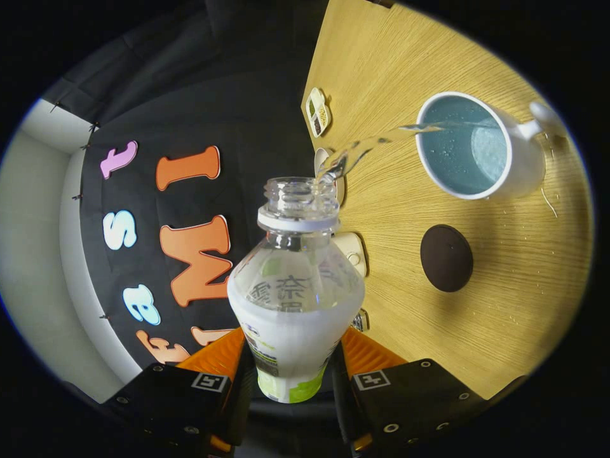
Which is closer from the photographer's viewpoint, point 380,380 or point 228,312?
point 380,380

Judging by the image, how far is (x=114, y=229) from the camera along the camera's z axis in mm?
688

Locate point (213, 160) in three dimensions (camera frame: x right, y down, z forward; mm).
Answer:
(-368, -326, 754)

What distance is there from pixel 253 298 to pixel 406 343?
0.483 m

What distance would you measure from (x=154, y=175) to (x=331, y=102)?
79.4cm

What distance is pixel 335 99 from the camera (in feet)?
1.554

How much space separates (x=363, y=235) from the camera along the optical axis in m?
0.534

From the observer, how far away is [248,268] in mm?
85

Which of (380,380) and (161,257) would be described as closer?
(380,380)

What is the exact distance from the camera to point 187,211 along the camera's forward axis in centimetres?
72.6

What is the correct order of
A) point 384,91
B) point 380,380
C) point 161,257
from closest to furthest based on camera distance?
point 380,380 → point 384,91 → point 161,257

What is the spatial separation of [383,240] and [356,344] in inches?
14.72

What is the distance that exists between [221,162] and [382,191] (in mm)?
642

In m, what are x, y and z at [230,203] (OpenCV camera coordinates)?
(-0.279, -0.111, 0.743)

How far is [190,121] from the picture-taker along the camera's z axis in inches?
29.87

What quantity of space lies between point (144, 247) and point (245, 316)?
0.910 metres

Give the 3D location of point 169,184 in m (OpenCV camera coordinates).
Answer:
(-0.565, -0.226, 0.730)

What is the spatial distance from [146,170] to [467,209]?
3.653 feet

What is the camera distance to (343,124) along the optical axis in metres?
0.486

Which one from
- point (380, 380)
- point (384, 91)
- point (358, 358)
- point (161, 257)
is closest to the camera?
point (380, 380)

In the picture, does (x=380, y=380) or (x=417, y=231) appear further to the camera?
(x=417, y=231)

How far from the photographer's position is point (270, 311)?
72 mm

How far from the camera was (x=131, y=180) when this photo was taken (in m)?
0.714
